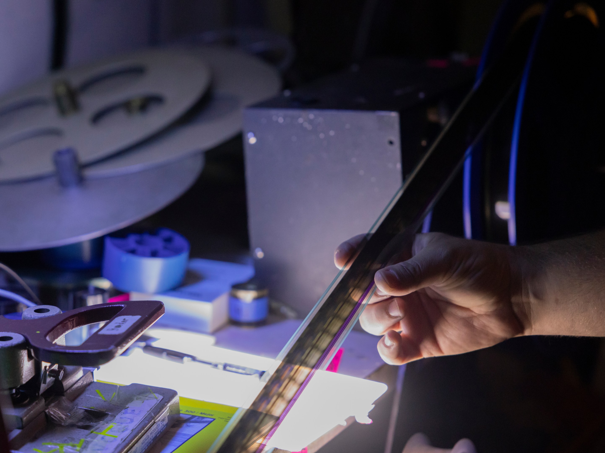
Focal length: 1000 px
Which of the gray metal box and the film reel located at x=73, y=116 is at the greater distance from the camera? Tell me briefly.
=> The film reel is farther.
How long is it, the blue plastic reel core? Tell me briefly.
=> I make the blue plastic reel core about 0.083 m.
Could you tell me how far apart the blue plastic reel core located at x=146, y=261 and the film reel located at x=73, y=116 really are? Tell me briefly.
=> approx 0.278 m
